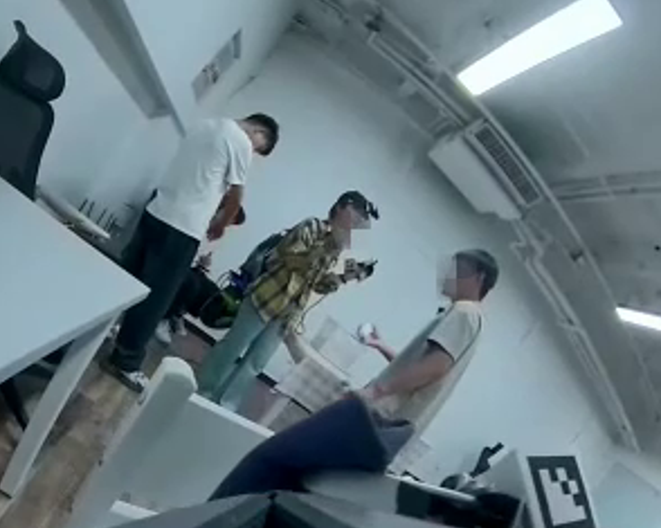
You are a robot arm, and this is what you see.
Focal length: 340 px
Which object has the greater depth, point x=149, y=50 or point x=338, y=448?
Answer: Point x=149, y=50
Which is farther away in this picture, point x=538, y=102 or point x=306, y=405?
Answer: Point x=538, y=102
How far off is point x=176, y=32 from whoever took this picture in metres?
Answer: 1.54 meters
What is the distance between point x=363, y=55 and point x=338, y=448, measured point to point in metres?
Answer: 3.62 meters
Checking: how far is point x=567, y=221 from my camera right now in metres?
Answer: 2.80 meters
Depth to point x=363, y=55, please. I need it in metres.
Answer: 3.11 meters
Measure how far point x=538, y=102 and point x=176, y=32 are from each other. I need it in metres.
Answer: 2.59 meters
